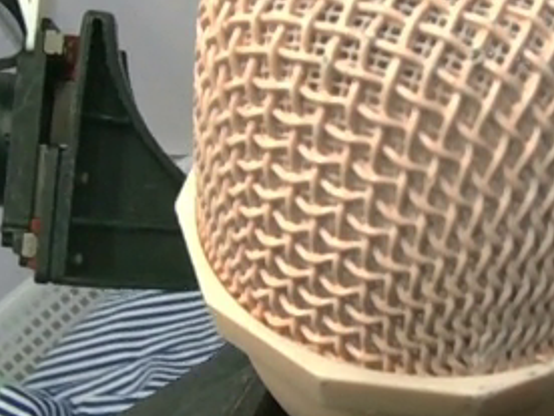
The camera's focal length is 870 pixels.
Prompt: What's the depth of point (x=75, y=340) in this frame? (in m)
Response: 0.810 meters

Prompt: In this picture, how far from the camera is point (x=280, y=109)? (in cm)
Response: 6.8 centimeters

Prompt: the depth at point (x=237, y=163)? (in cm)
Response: 7.2 centimeters

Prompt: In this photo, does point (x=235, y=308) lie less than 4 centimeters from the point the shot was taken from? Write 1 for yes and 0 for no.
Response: 0

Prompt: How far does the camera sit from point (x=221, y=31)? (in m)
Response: 0.072 meters

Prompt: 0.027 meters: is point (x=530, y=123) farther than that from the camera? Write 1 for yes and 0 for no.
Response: 1

